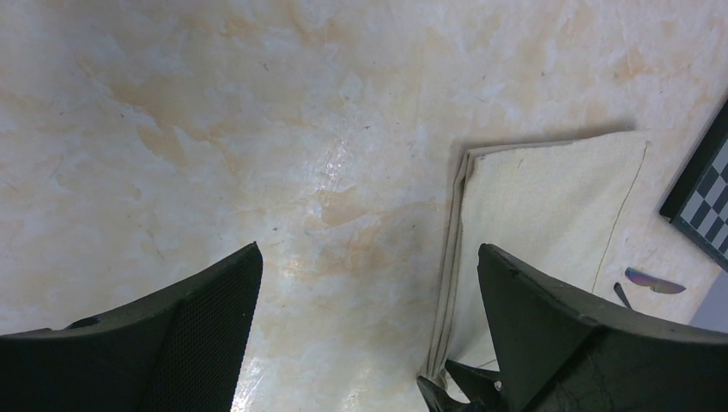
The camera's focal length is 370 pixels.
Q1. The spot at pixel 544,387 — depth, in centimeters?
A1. ~9 cm

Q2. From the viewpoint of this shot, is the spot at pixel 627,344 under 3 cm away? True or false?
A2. false

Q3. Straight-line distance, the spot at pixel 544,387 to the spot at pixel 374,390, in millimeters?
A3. ~283 mm

